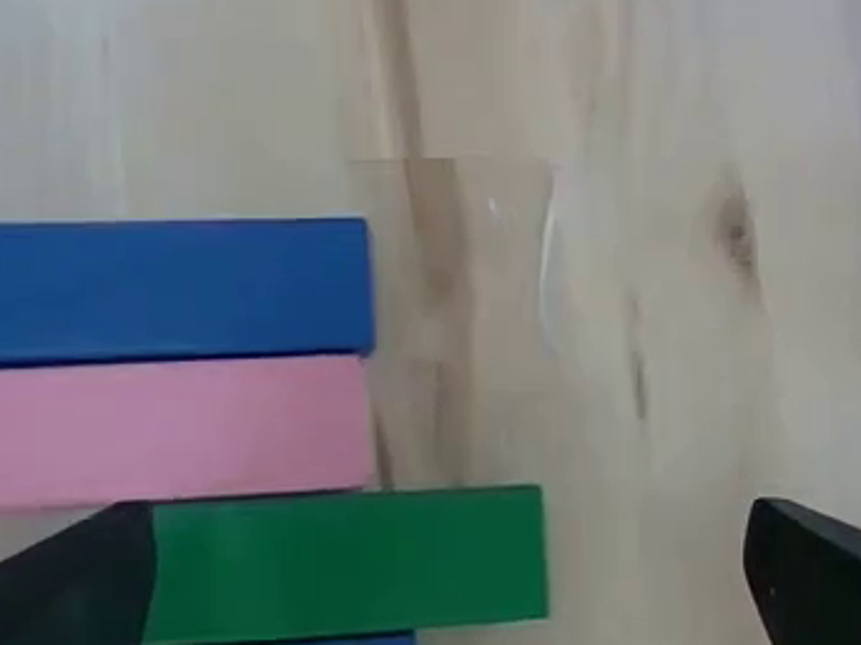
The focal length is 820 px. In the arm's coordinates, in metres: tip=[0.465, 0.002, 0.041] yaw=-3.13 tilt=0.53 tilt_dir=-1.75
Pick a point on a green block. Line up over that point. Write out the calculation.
Green block: pixel (332, 563)
Spot straight below the gripper: (429, 540)
Offset right in the image ≈ -0.017 m
Offset up in the image ≈ -0.004 m
Image right, in the arm's axes = (cos(yaw), sin(yaw)) = (cos(-3.13), sin(-3.13)) = (-1.000, -0.012)
Image up, in the arm's axes = (-sin(yaw), cos(yaw)) = (0.012, -1.000)
Move = offset right · image right + offset up · image up = -0.017 · (-1.000, -0.012) + (-0.004) · (0.012, -1.000) = (0.017, 0.004) m
Goal = tip + move = (0.465, 0.002) + (0.017, 0.004) = (0.482, 0.006) m
Length of the move = √(0.017² + 0.004²) = 0.017 m
Already lined up (within 0.02 m)? 0.017 < 0.02, so yes
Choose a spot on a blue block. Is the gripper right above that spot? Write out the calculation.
Blue block: pixel (114, 292)
Spot straight below the gripper: (429, 540)
Offset right in the image ≈ -0.057 m
Offset up in the image ≈ 0.043 m
Image right, in the arm's axes = (cos(yaw), sin(yaw)) = (cos(-3.13), sin(-3.13)) = (-1.000, -0.012)
Image up, in the arm's axes = (-sin(yaw), cos(yaw)) = (0.012, -1.000)
Move = offset right · image right + offset up · image up = -0.057 · (-1.000, -0.012) + 0.043 · (0.012, -1.000) = (0.058, -0.042) m
Goal = tip + move = (0.465, 0.002) + (0.058, -0.042) = (0.523, -0.040) m
Length of the move = √(0.058² + (-0.042)²) = 0.072 m
Lined up (within 0.02 m)? 0.072 ≥ 0.02, so no
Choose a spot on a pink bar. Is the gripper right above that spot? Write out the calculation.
Pink bar: pixel (91, 435)
Spot straight below the gripper: (429, 540)
Offset right in the image ≈ -0.059 m
Offset up in the image ≈ 0.018 m
Image right, in the arm's axes = (cos(yaw), sin(yaw)) = (cos(-3.13), sin(-3.13)) = (-1.000, -0.012)
Image up, in the arm's axes = (-sin(yaw), cos(yaw)) = (0.012, -1.000)
Move = offset right · image right + offset up · image up = -0.059 · (-1.000, -0.012) + 0.018 · (0.012, -1.000) = (0.059, -0.017) m
Goal = tip + move = (0.465, 0.002) + (0.059, -0.017) = (0.524, -0.015) m
Length of the move = √(0.059² + (-0.017)²) = 0.061 m
Lined up (within 0.02 m)? 0.061 ≥ 0.02, so no
